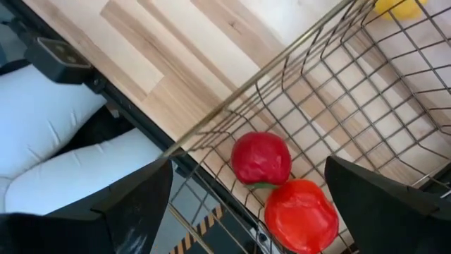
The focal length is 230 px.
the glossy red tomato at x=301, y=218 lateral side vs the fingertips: right
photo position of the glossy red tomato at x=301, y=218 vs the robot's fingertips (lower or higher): lower
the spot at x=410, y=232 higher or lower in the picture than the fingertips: lower
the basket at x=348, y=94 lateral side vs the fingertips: right
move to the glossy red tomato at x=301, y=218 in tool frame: right: 6.3 cm; down: 11.2 cm; forward: 9.0 cm
